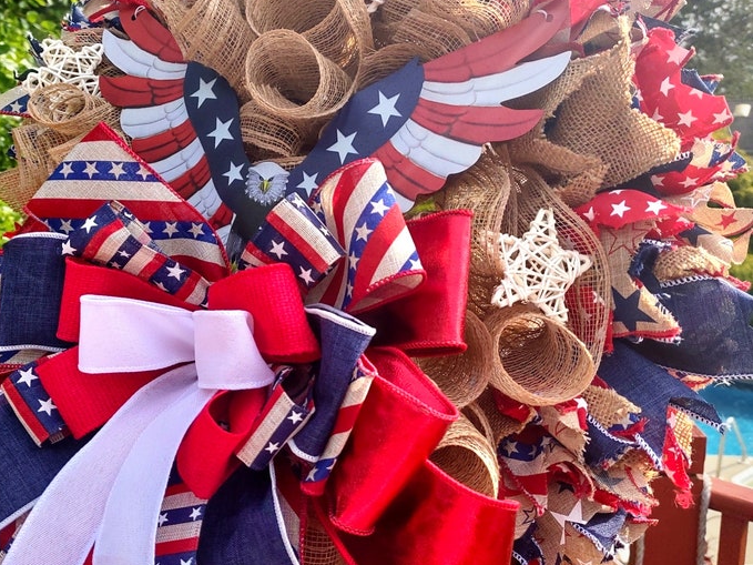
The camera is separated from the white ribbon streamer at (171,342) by 1077 mm.
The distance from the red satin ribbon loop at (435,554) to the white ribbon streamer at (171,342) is 317 mm.
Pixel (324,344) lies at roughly 1006 mm from the camera.
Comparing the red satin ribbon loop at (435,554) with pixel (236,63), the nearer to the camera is the red satin ribbon loop at (435,554).
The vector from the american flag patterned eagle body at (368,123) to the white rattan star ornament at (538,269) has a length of 215 mm.
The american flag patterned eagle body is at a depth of 1089 mm.
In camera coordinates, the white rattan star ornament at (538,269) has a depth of 1051 mm.
